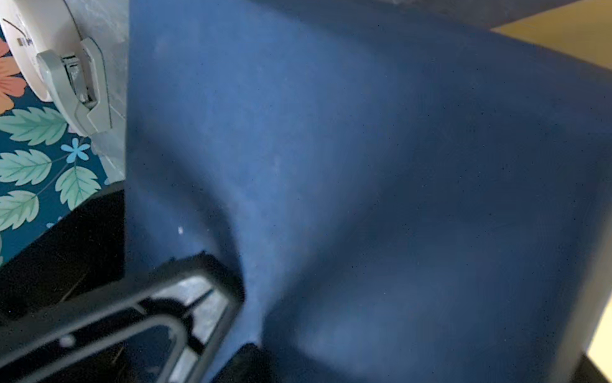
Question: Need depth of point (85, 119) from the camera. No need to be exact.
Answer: 50 cm.

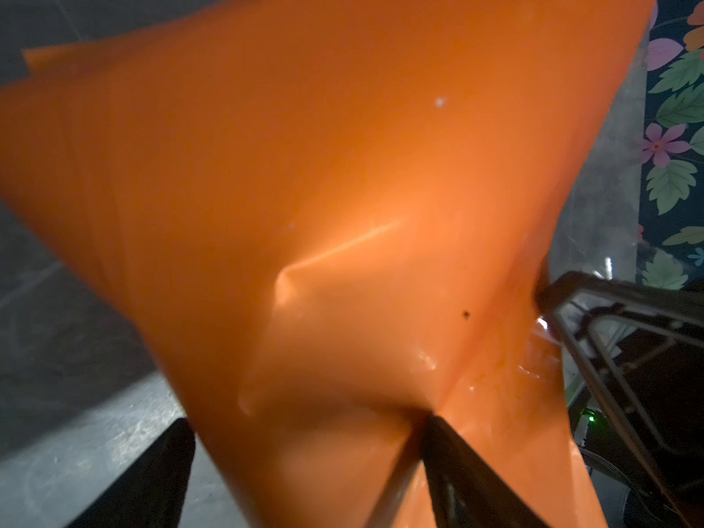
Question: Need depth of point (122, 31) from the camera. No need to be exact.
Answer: 8 cm.

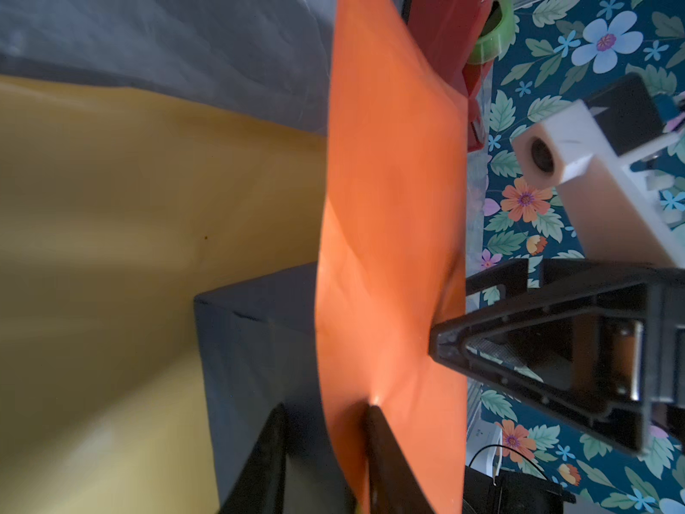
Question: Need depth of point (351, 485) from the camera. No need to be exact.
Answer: 7 cm.

